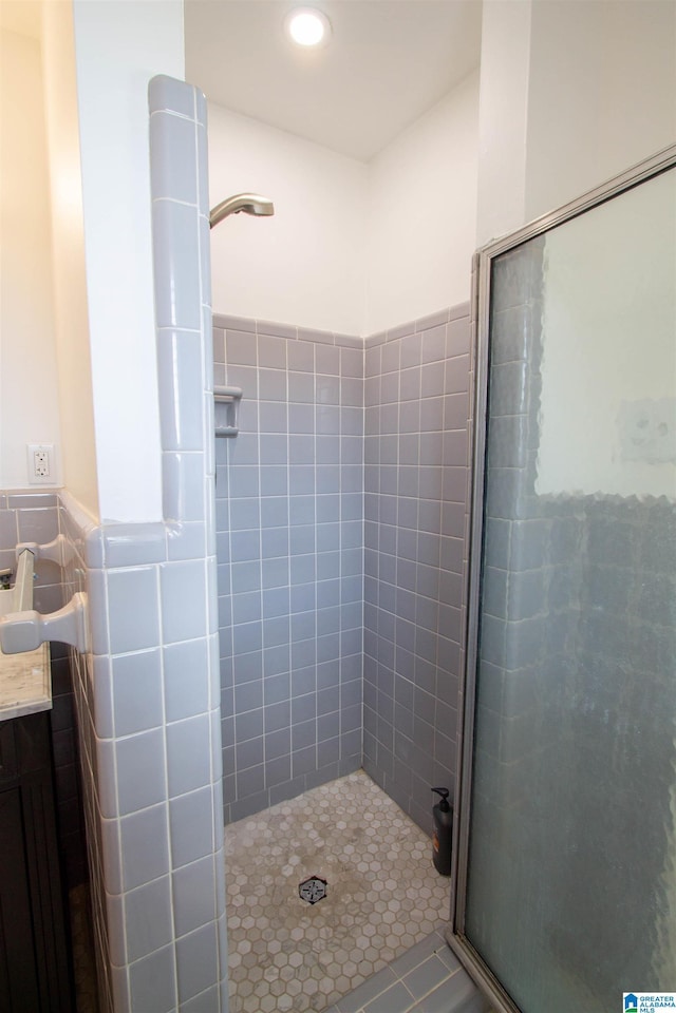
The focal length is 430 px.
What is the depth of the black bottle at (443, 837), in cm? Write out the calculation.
Opposite edges: (442, 787), (443, 876)
True size ≈ 28.9 cm
Size in pixels = √((443 - 442)² + (876 - 787)²) = 89 px
Distance = focal length × true size / size in pixels = 430 × 28.9 / 89 = 139.6 cm
